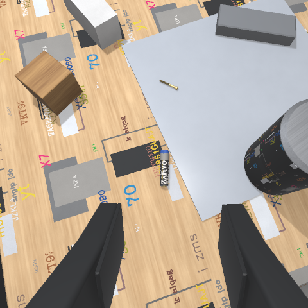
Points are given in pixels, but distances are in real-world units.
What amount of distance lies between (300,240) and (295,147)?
0.15 m

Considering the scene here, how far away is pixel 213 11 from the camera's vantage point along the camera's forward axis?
0.39m

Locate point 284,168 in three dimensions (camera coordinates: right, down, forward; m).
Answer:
(0.117, 0.013, 0.226)

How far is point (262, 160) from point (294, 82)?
0.16 m

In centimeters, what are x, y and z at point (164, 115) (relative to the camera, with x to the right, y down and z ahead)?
(1.4, -5.1, 33.9)

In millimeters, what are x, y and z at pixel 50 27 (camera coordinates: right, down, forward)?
(-149, -183, 386)

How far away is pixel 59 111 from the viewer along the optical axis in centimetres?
34.2

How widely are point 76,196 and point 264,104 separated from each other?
0.27 metres

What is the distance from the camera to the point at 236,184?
0.31m

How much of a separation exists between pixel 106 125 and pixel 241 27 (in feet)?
0.75

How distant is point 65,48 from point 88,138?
0.14 meters

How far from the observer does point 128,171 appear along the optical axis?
322mm

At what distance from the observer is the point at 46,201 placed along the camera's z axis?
31.4 centimetres

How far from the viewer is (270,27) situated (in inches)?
13.85

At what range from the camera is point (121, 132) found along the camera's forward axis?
33.7 centimetres

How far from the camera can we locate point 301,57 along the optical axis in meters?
0.36

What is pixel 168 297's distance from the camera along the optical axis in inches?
11.04
